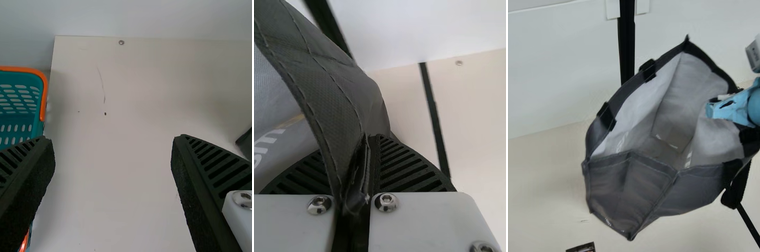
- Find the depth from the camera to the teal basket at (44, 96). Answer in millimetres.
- It's about 379mm away.
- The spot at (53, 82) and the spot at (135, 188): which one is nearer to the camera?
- The spot at (135, 188) is closest.
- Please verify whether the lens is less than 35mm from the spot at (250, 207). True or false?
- false
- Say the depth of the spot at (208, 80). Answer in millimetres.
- About 504mm.
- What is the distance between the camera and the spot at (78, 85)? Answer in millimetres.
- Depth: 468mm.
